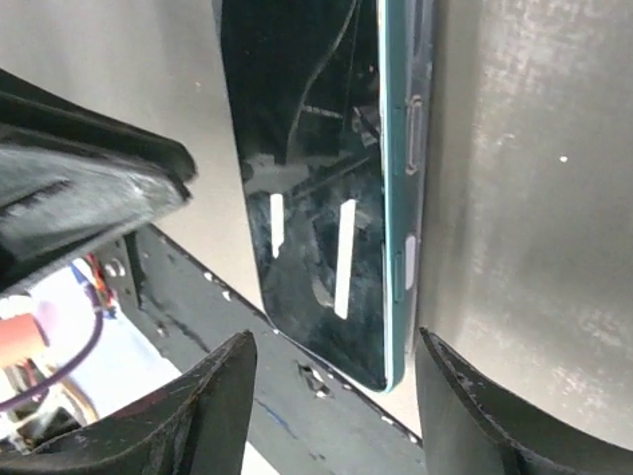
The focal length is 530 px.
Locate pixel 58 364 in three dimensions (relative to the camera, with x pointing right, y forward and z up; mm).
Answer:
(-367, 755, -182)

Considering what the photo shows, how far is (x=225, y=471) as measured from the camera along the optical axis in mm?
108

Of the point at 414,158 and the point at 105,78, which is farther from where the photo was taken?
the point at 105,78

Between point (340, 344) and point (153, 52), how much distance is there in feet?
0.502

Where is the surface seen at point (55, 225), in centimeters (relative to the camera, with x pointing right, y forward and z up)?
(-8.8, 18.3, 0.4)

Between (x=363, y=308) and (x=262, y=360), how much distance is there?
0.124 metres

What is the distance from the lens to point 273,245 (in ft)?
0.631

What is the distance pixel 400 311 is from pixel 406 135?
5.5 cm

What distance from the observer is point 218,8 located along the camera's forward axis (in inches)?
6.51

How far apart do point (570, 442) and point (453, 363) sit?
0.042 metres

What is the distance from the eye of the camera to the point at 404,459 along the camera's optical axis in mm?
214

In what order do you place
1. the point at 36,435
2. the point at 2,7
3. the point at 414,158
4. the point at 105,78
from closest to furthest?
the point at 414,158 < the point at 105,78 < the point at 2,7 < the point at 36,435

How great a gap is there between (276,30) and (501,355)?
116 mm

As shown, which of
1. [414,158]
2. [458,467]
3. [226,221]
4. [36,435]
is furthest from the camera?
[36,435]

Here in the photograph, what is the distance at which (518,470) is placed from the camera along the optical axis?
60mm

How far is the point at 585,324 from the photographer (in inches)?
5.15

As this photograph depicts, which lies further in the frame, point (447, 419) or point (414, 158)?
point (414, 158)

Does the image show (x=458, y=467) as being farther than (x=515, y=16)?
No

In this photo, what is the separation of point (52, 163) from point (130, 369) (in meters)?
0.353

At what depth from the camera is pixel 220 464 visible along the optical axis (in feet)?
0.341

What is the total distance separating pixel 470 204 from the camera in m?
0.144

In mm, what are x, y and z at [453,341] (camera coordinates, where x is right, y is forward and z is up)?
(45, 169, -34)

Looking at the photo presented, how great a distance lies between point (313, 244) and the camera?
0.173m
